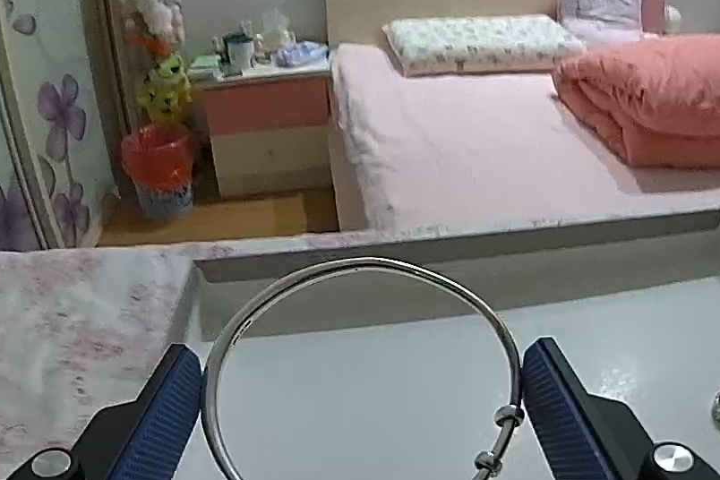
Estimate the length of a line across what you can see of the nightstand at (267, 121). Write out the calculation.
Actual size ≈ 47.0 cm
Edge pixels: (261, 66), (275, 192)
Apparent size = sqrt((275 - 261)^2 + (192 - 66)^2) = 127 px
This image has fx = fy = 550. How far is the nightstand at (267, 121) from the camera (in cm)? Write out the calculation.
Depth = focal length * actual size / apparent size = 550 * 47.0 / 127 = 203.5 cm
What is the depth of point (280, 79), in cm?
186.1
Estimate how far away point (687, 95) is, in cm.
104.2
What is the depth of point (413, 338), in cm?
26.9
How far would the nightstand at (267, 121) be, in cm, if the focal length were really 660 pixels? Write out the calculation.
Depth = focal length * actual size / apparent size = 660 * 47.0 / 127 = 244.3 cm
